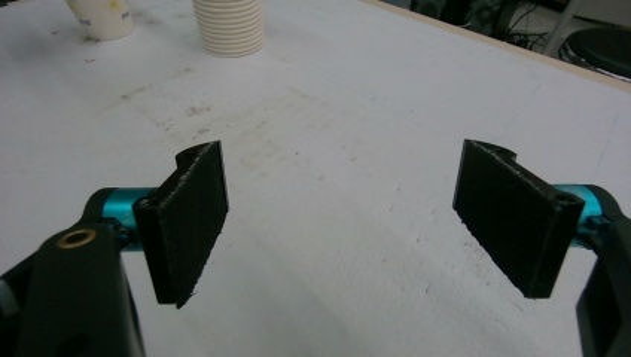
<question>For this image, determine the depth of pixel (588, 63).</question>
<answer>From where the picture was taken, pixel (588, 63) is about 85.6 centimeters away.</answer>
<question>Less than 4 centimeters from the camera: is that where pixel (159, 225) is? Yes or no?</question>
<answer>No.</answer>
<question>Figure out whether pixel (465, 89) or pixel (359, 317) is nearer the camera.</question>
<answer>Checking pixel (359, 317) against pixel (465, 89), the one with less depth is pixel (359, 317).</answer>
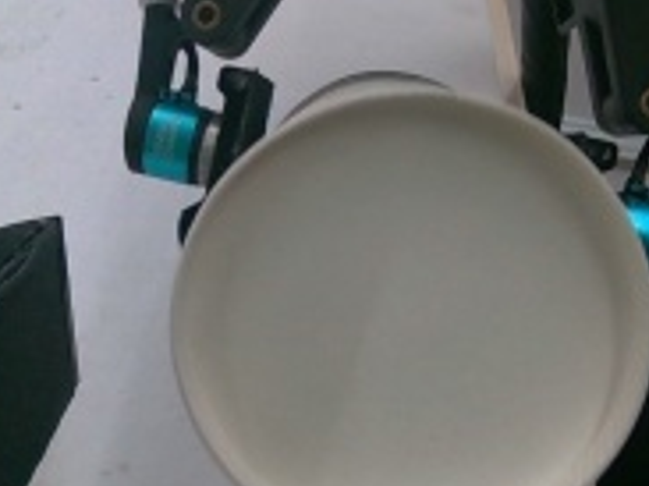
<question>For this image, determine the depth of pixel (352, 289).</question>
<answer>From where the picture was taken, pixel (352, 289) is about 8.2 centimeters away.</answer>
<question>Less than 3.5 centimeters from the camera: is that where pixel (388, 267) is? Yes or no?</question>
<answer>No.</answer>
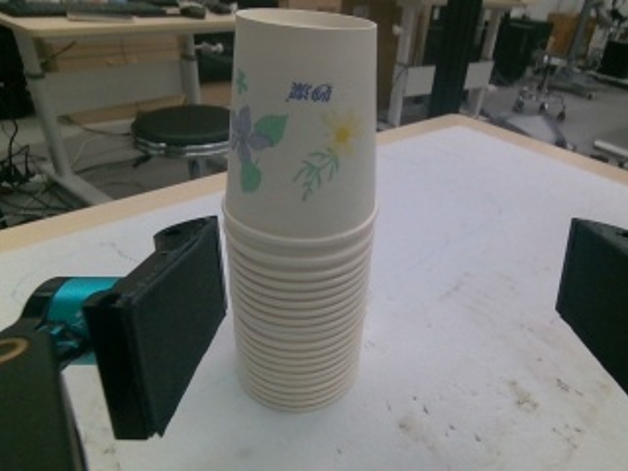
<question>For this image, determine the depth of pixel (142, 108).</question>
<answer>From where the picture was taken, pixel (142, 108) is about 226.0 centimeters away.</answer>
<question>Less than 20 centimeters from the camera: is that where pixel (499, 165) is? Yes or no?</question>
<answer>No.</answer>
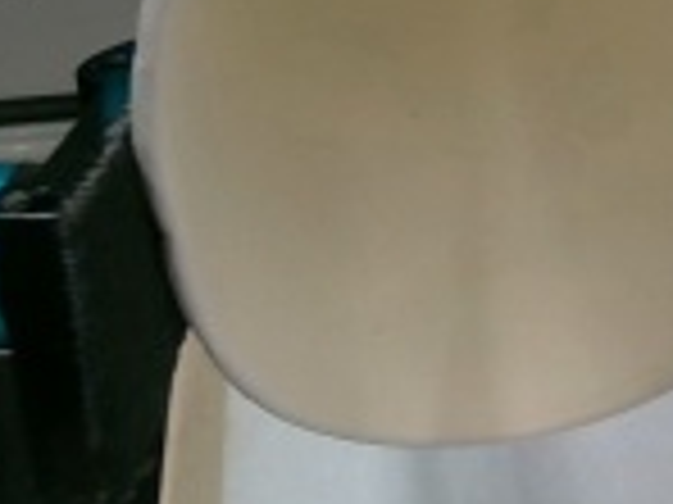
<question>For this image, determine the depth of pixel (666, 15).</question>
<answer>From where the picture was taken, pixel (666, 15) is about 11.1 centimeters away.</answer>
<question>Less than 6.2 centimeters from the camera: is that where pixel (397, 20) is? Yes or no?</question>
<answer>No.</answer>
